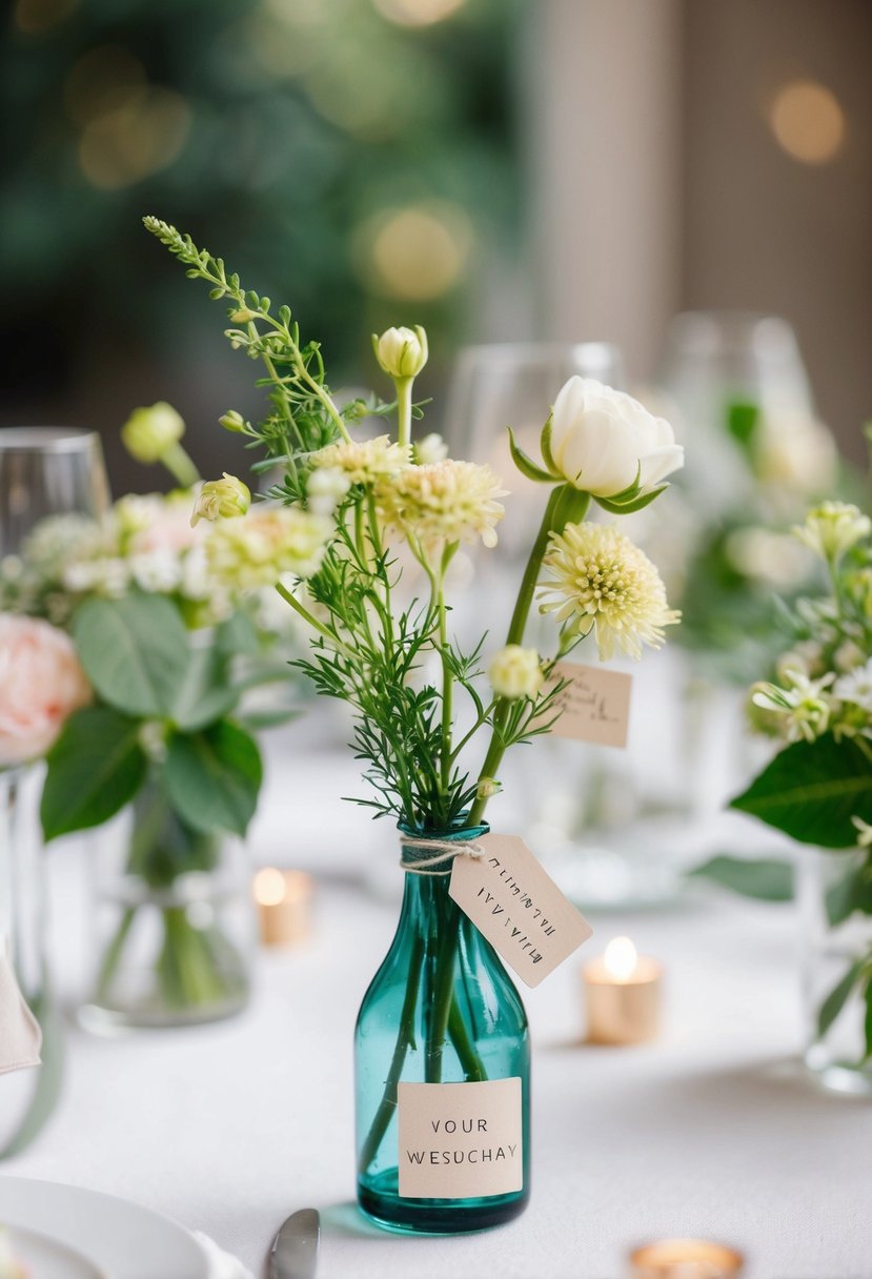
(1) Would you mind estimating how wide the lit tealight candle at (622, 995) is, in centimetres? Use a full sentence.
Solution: The lit tealight candle at (622, 995) has a width of 3.4 cm.
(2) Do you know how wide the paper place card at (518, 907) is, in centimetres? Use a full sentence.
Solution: The paper place card at (518, 907) has a width of 3.3 cm.
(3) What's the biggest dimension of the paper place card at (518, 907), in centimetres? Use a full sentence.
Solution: The overall length of the paper place card at (518, 907) works out to 5.6 cm.
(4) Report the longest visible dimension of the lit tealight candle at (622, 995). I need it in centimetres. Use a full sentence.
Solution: Measured end to end, the lit tealight candle at (622, 995) is approximately 5.0 cm.
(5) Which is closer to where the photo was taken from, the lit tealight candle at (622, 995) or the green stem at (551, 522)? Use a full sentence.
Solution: Comparing the lit tealight candle at (622, 995) and the green stem at (551, 522), the smaller distance from the camera belongs to the green stem.
